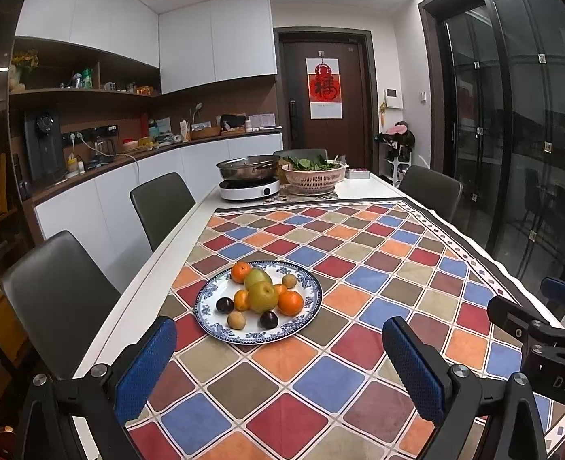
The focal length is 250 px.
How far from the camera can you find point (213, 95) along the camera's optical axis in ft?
6.712

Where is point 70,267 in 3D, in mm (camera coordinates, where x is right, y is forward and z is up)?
(-708, 599, -109)

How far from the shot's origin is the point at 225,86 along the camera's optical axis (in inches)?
77.20

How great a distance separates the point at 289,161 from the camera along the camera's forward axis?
3.399 ft

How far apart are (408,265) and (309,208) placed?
1.373 feet

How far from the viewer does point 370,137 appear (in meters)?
2.359

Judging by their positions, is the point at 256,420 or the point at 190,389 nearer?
the point at 256,420

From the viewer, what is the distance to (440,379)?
58 mm

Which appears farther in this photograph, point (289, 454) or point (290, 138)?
point (290, 138)

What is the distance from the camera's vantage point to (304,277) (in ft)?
1.493

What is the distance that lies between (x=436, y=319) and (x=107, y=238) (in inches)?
50.31

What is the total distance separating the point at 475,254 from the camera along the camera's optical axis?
487mm

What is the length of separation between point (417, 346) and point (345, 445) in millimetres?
204

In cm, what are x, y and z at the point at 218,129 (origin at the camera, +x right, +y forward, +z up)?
(-56.3, 203.9, 89.8)

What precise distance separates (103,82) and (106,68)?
134 millimetres

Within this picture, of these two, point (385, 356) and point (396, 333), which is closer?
point (396, 333)

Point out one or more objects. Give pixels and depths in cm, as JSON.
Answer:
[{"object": "cloth", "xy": [323, 377], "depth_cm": 26.9}]

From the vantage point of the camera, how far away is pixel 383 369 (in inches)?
10.44
